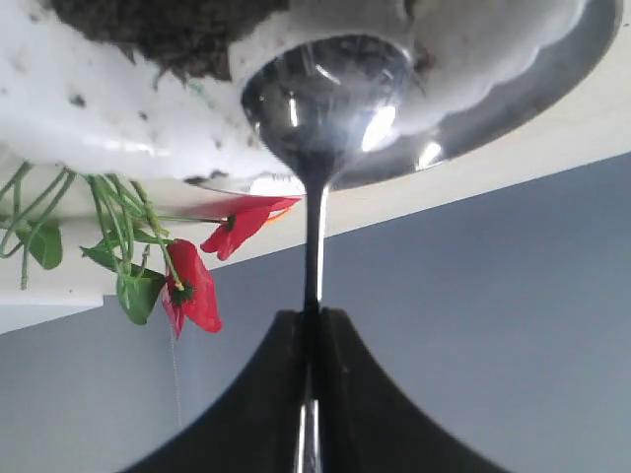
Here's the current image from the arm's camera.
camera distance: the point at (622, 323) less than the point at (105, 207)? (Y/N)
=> N
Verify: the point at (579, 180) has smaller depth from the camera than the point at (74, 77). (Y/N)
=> N
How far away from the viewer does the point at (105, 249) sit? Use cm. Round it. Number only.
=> 35
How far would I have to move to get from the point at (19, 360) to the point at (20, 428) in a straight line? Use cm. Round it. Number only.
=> 13
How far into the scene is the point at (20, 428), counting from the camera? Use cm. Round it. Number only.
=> 95
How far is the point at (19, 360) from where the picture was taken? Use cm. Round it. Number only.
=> 96
